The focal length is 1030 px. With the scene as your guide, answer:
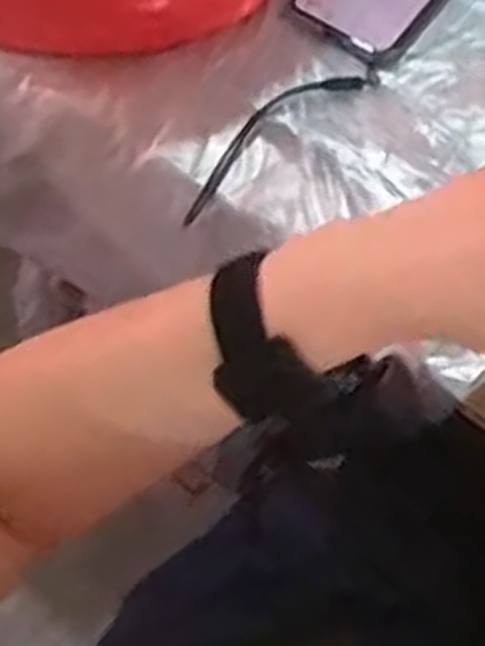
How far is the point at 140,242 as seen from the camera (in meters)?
0.673

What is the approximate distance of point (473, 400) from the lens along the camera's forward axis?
500 mm

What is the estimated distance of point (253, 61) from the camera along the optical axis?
0.598 m

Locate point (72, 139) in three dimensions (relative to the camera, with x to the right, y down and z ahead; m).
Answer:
(-0.100, -0.109, 0.612)

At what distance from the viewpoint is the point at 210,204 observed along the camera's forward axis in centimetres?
57.8

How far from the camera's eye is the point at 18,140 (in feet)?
2.098

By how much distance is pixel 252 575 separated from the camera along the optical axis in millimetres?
590

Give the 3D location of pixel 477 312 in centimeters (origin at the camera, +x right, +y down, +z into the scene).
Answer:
(8.6, -0.4, 37.0)

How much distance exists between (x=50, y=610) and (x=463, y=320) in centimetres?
38.0

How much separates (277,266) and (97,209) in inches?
11.12

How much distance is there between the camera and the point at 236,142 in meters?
0.592

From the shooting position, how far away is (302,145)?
0.574 meters

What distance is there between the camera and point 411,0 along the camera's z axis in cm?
61.6

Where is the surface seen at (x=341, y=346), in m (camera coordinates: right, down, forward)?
(0.037, 0.008, 0.386)
